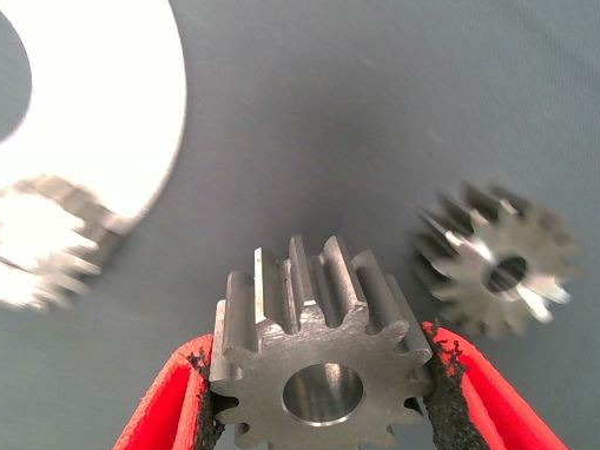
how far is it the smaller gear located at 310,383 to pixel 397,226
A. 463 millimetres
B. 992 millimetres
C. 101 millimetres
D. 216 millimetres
C.
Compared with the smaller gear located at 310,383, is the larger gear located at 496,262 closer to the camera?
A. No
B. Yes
A.
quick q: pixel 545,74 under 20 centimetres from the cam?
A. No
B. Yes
B.
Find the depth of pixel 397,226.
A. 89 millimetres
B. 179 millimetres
B.
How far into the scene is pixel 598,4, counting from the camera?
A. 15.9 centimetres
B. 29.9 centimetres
A.
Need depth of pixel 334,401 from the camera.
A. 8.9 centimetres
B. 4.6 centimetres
A.
